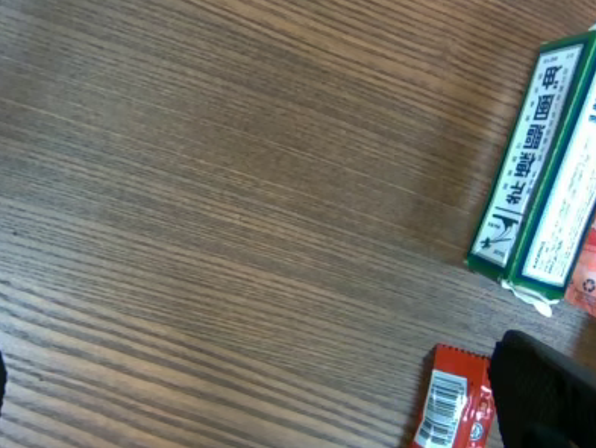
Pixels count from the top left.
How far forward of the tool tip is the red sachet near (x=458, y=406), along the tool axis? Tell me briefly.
Estimated 72 millimeters.
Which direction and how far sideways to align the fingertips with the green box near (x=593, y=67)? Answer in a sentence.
I'd say 118 millimeters right.
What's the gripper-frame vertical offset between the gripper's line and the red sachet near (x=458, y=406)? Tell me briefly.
Estimate: 100 millimeters down.
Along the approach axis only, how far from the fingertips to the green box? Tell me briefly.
97 millimeters more.
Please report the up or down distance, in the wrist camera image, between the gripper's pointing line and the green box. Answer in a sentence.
Shift 35 millimeters up to line up.
